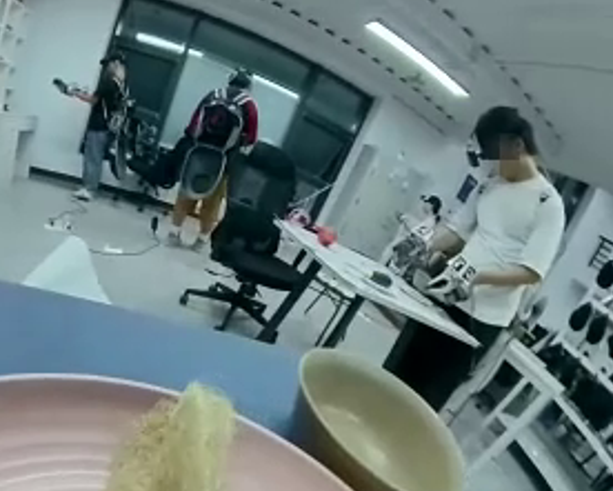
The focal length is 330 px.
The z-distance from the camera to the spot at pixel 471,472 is 176.9 cm.
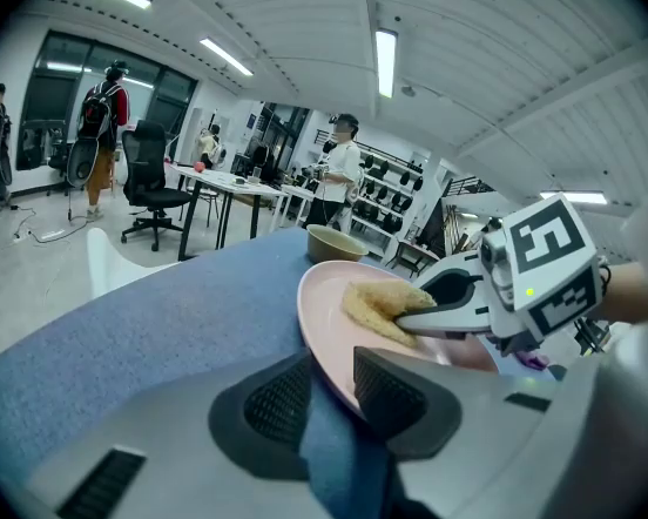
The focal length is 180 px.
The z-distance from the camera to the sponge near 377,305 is 18.8 cm.
